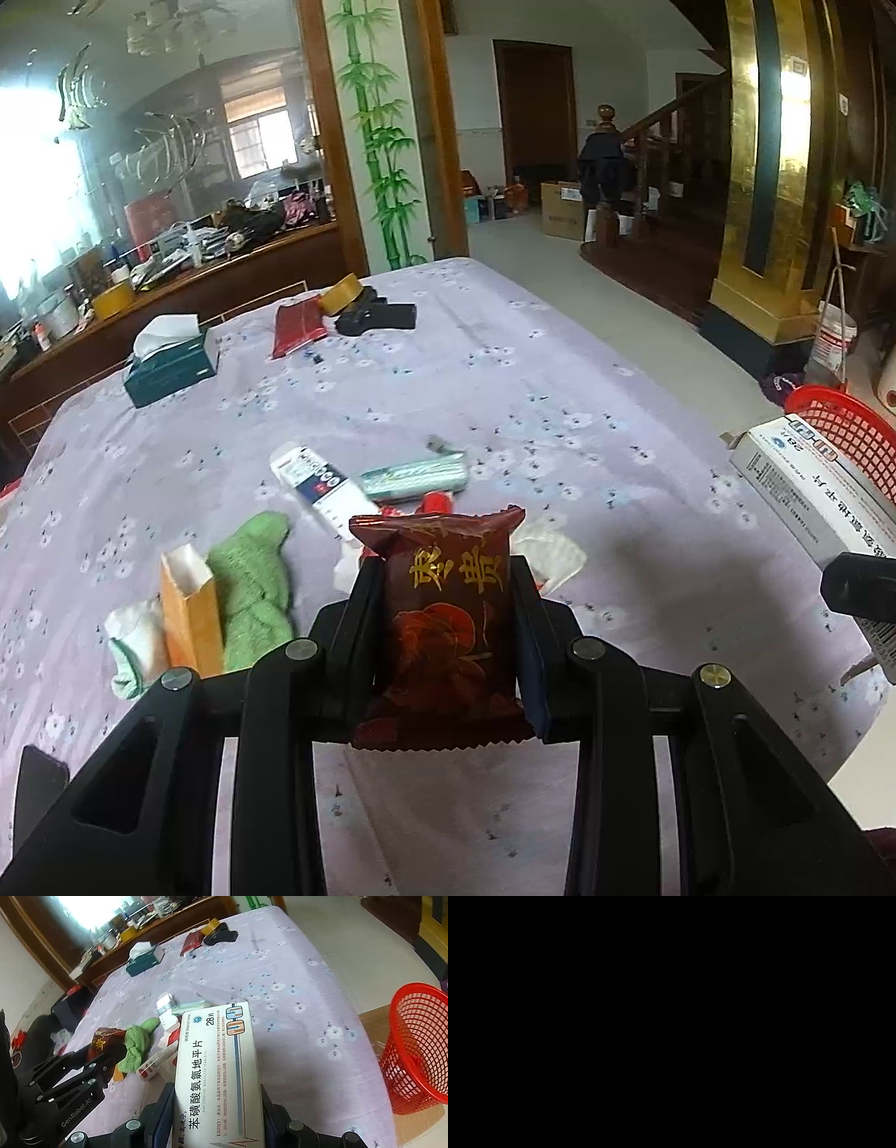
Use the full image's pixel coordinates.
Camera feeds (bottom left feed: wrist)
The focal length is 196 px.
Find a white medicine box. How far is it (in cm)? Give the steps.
Position in the image: (220, 1087)
Opposite edges: (174, 1090), (260, 1090)
Apparent span = 260 - 174 = 86 px
Physical span ≈ 4.6 cm
Distance from the camera = focal length * physical span / apparent span = 196 * 4.6 / 86 = 10.5 cm
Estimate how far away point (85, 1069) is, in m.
0.14
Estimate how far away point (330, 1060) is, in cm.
22.1
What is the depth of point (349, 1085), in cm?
19.1
